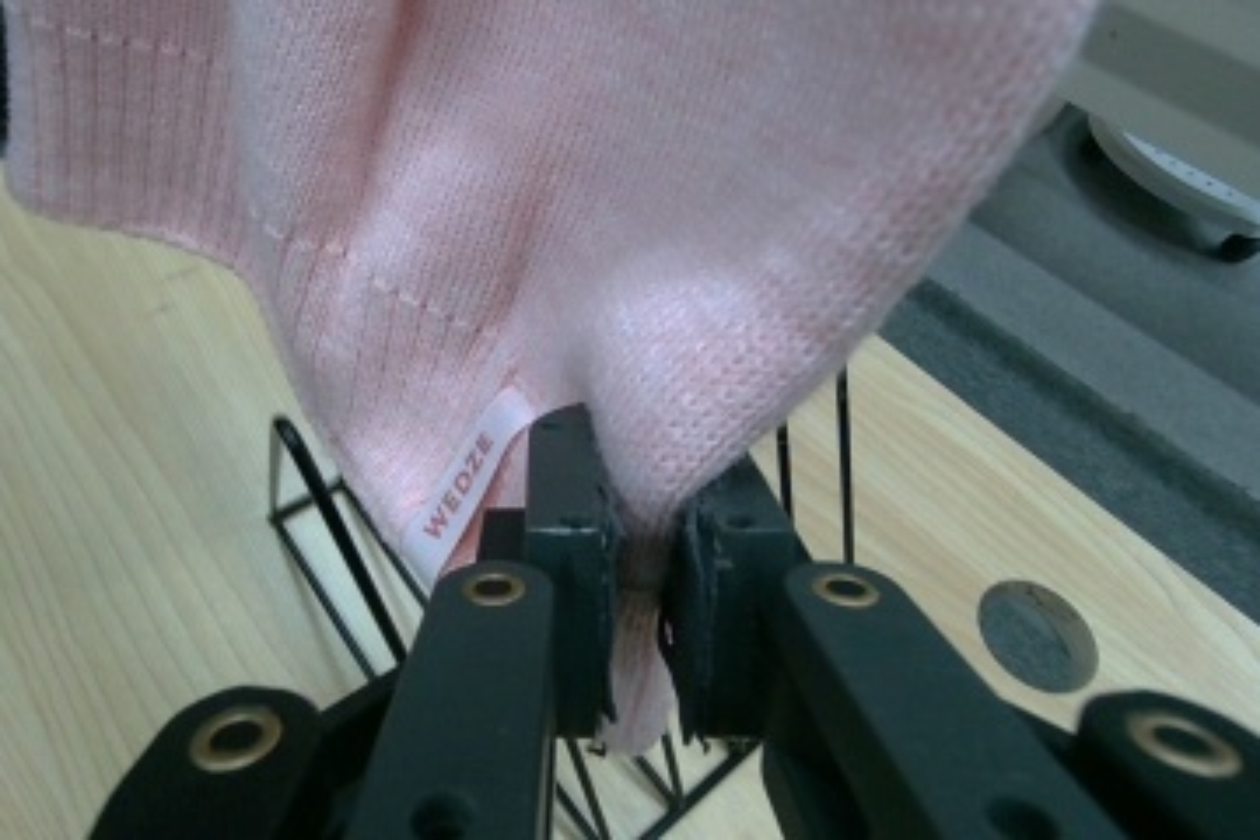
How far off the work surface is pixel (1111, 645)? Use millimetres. 0 mm
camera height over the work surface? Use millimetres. 296 mm
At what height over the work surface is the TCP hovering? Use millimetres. 203 mm
